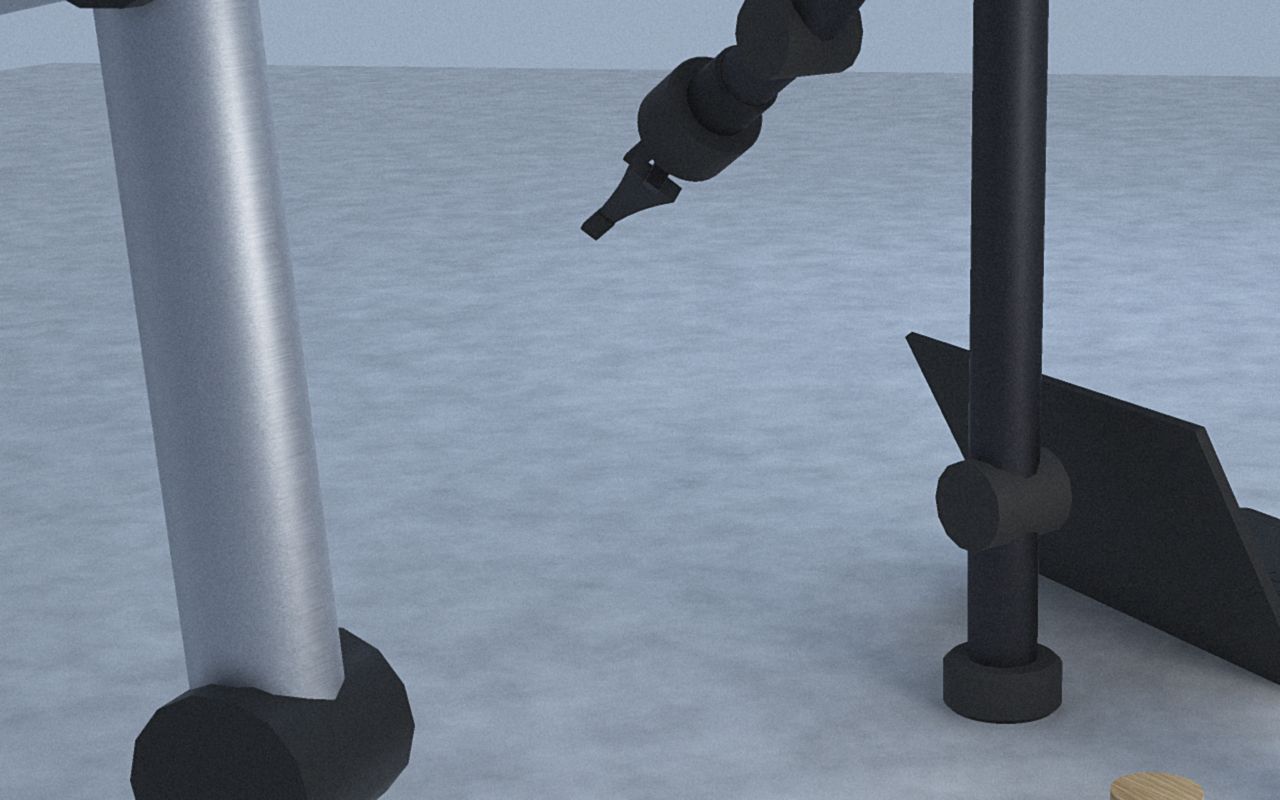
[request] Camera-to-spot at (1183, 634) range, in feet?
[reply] About 5.4 ft.
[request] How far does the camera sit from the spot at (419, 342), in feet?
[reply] Maybe 9.1 ft.
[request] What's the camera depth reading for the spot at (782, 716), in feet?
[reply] 5.0 ft, roughly.
